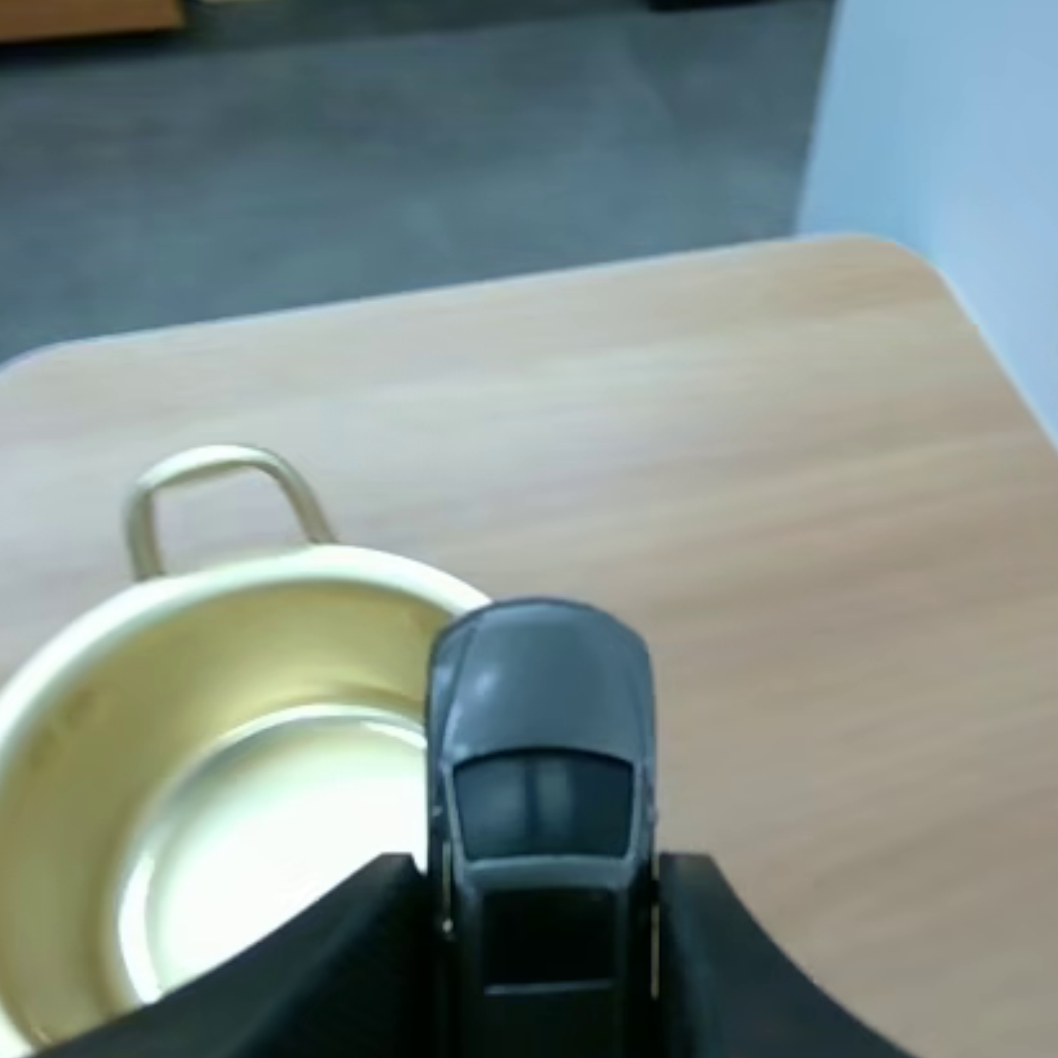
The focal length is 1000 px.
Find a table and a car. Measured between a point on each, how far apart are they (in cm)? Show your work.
Table: at (855, 588), depth ≈ 39.4 cm
Car: at (541, 742), depth ≈ 11.0 cm
Gap across the image ≈ 9.5 cm
Depth gap = 39.4 − 11.0 = 28.4 cm
Total distance = √(gap across the image² + depth gap²) = √(9.5² + 28.4²) = 29.9 cm
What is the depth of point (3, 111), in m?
1.61
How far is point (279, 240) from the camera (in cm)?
150.7
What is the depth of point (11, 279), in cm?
142.7
